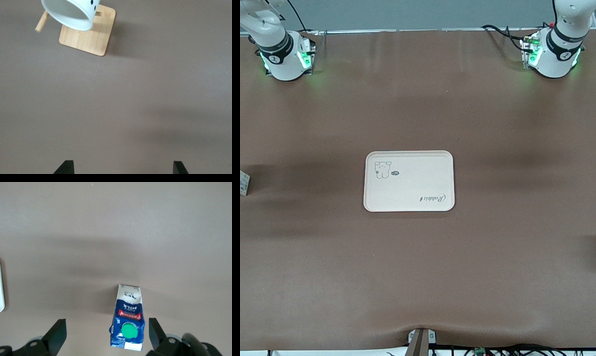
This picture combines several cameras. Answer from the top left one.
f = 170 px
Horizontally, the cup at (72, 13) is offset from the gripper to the left.
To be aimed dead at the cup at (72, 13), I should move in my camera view up.
